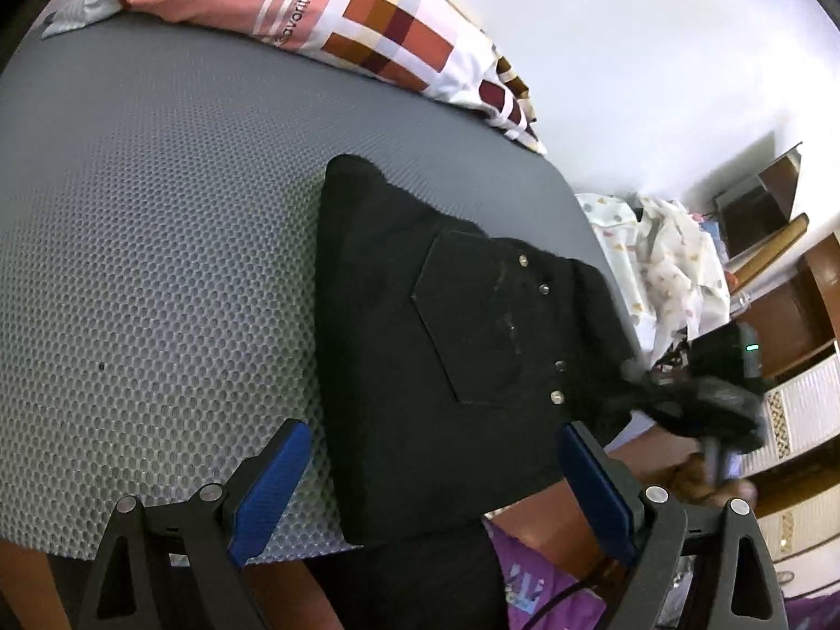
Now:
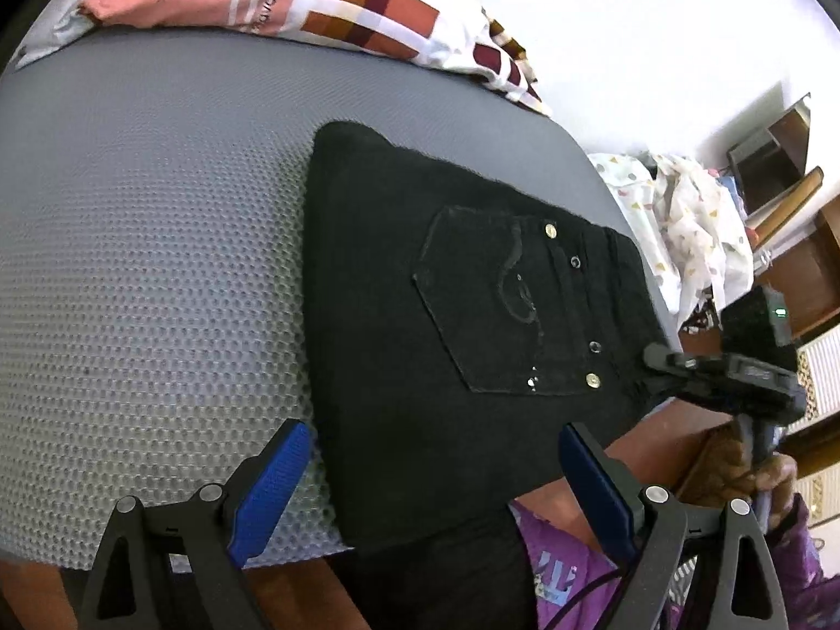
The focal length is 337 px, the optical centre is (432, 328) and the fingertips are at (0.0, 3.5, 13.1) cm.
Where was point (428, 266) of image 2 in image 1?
[425, 285]
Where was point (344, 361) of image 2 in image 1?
[345, 370]
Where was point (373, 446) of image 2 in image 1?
[368, 450]
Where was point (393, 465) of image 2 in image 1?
[385, 471]
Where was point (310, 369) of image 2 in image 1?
[310, 374]
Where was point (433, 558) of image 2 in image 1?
[414, 565]
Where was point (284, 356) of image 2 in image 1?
[288, 361]
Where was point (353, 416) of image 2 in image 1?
[350, 420]
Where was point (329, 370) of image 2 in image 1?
[330, 377]
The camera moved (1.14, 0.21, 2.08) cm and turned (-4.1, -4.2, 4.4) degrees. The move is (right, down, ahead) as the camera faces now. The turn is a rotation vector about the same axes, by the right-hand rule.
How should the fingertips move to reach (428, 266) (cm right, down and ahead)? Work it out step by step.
Same point in image 1: (425, 285)
Lens distortion: small
With the camera's turn undone = (425, 285) rotated by (4.1, 4.2, -4.4) degrees = (446, 260)
Disparity in x = 446 - 428 = 18 px
Pixels from centre = 446 - 432 = 14 px
Depth = (focal length * move right - pixels from centre * move ahead) / disparity = (337 * 1.14 - 14 * 2.08) / 18 = (384.18 - 29.12) / 18 = 355.06 / 18 = 19.7 cm
Right of the camera = (x - centre x) * depth / focal length = (428 - 432) * 19.7 / 337 = -0.2 cm
Down from the camera = (y - centre y) * depth / focal length = (266 - 328) * 19.7 / 337 = -3.6 cm
Offset = (right, down, depth) - fingertips = (-0.2, -3.6, 19.7) - (0.0, 3.5, 13.1) = (-0.2, -7.1, 6.6) cm
Between the fingers? no
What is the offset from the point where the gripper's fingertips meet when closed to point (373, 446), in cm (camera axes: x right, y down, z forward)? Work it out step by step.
Same point in image 1: (368, 450)
Lens distortion: small
With the camera's turn undone = (368, 450) rotated by (4.1, 4.2, -4.4) degrees = (403, 426)
Disparity in x = 403 - 373 = 30 px
Pixels from centre = 403 - 432 = -29 px
Depth = (focal length * move right - pixels from centre * move ahead) / disparity = (337 * 1.14 - (-29) * 2.08) / 30 = (384.18 - (-60.32)) / 30 = 444.5 / 30 = 14.8 cm
Right of the camera: about -2.7 cm
Down from the camera: about 5.5 cm
Offset = (right, down, depth) - fingertips = (-2.7, 5.5, 14.8) - (0.0, 3.5, 13.1) = (-2.7, 2.0, 1.7) cm
Between the fingers? no
